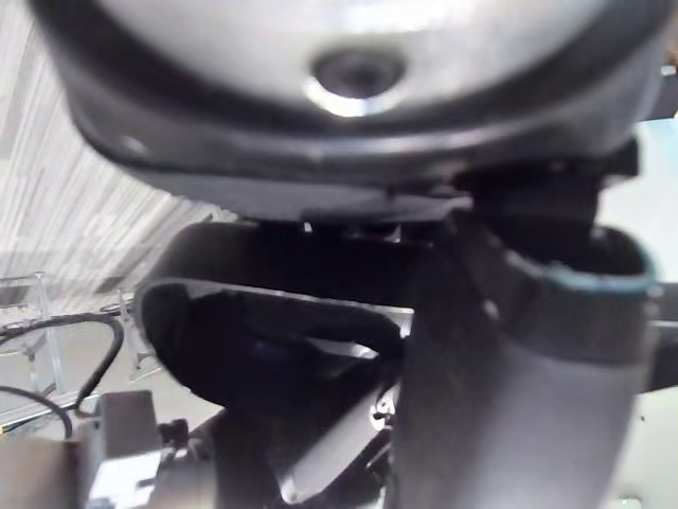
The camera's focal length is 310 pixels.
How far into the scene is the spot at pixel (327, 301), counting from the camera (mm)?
91mm.
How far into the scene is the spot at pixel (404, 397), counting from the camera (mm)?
75mm.
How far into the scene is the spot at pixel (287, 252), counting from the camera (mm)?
101mm.
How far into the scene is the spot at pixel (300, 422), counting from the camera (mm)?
129mm.
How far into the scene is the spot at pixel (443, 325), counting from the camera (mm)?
62mm.
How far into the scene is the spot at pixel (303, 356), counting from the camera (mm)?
132mm.
